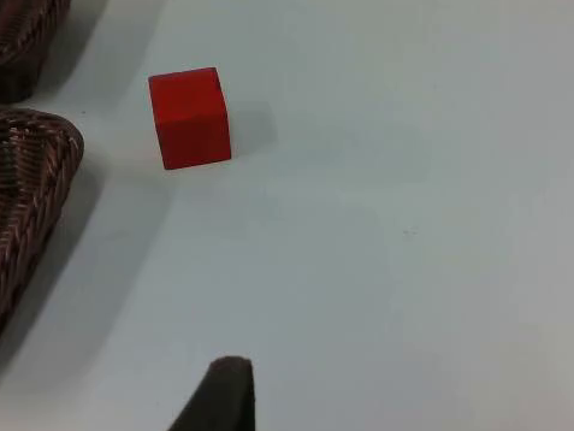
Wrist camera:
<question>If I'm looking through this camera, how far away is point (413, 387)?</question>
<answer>16.3in.</answer>
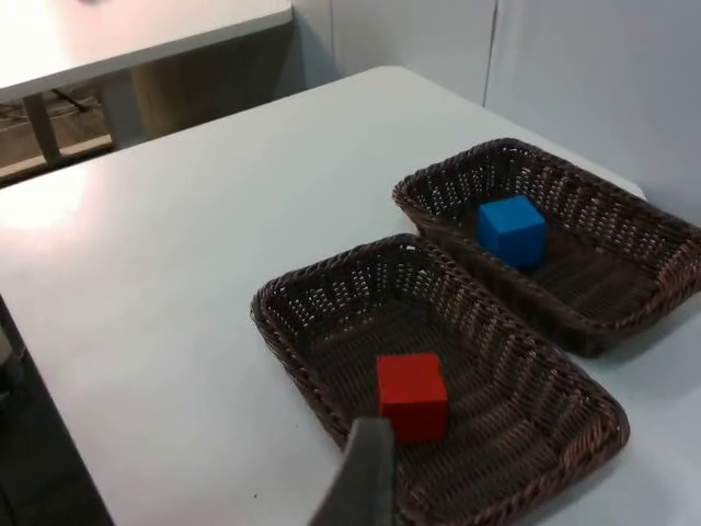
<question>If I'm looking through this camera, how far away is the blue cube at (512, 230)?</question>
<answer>25.6in.</answer>
